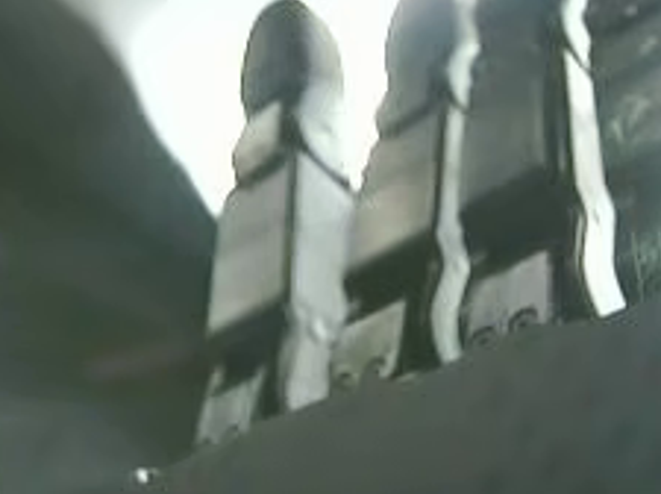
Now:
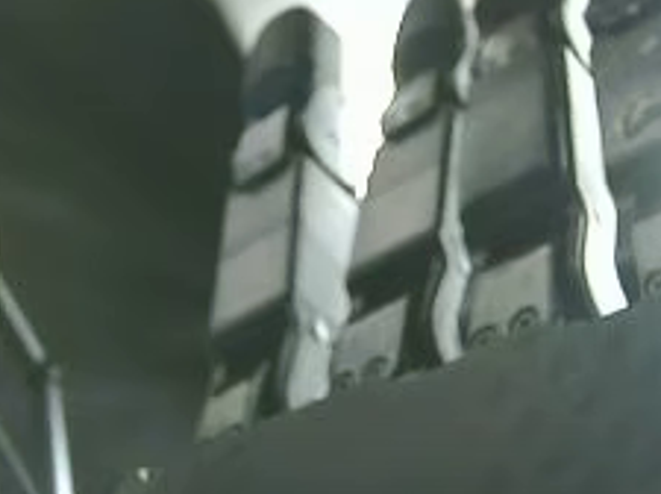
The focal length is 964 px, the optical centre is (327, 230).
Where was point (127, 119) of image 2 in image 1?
[16, 146]
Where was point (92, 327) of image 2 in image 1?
out of view
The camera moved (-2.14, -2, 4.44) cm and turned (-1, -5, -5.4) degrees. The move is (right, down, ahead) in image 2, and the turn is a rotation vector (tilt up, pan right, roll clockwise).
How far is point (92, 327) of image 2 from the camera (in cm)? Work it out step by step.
Match in image 1: out of view, so can't triangulate
Estimated depth ≈ 104.5 cm
